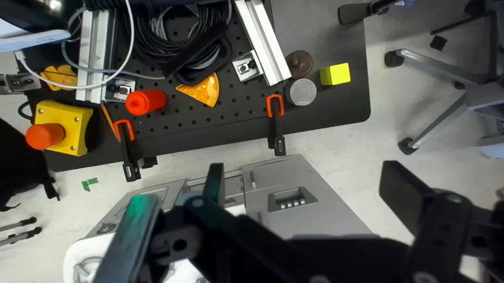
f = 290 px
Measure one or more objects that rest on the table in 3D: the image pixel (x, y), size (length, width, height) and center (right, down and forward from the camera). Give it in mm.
1. red cylinder: [138, 103]; [37, 33, 94]; [-162, -66, 456] mm
2. yellow cube: [337, 74]; [39, 31, 47]; [137, -114, 488] mm
3. brown round lid: [300, 63]; [43, 41, 18]; [82, -133, 494] mm

